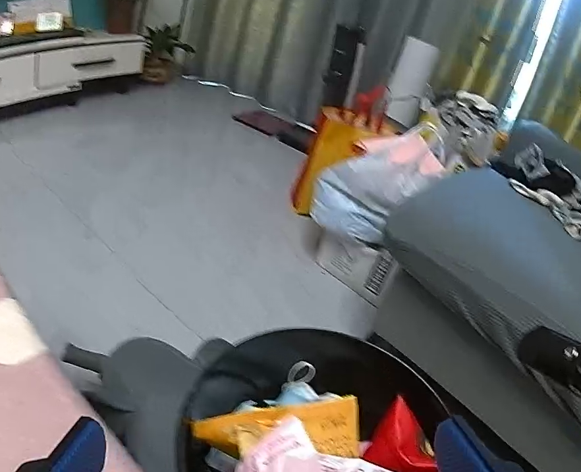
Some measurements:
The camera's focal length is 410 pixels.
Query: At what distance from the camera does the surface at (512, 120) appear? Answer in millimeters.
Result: 1503
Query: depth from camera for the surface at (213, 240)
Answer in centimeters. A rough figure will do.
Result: 109
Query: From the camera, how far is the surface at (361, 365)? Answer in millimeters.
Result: 327
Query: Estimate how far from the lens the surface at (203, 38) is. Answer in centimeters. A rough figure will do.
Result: 237
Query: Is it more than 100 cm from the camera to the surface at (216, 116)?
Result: Yes
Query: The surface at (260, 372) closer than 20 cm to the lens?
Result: No
